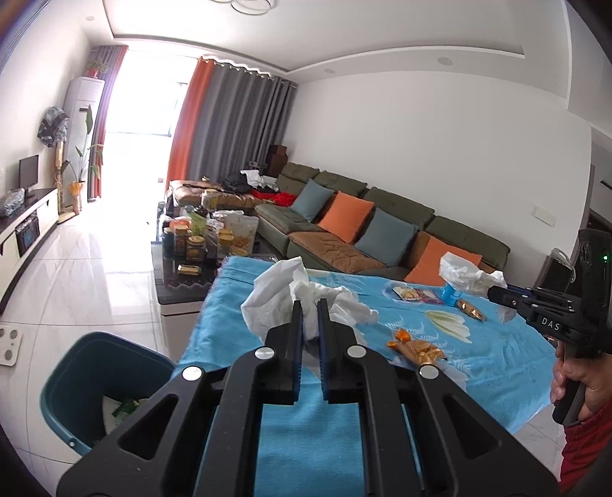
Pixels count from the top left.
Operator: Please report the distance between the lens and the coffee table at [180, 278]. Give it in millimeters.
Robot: Somewhere near 863 mm.
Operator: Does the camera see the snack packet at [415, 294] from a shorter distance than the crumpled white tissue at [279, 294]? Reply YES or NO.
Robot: NO
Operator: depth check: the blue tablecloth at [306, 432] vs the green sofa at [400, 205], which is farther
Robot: It would be the green sofa.
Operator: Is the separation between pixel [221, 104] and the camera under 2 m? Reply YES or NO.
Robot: NO
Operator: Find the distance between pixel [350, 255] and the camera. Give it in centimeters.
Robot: About 168.4 cm.
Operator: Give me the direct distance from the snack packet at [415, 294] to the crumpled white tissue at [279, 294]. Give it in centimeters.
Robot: Best guess: 50.3 cm.
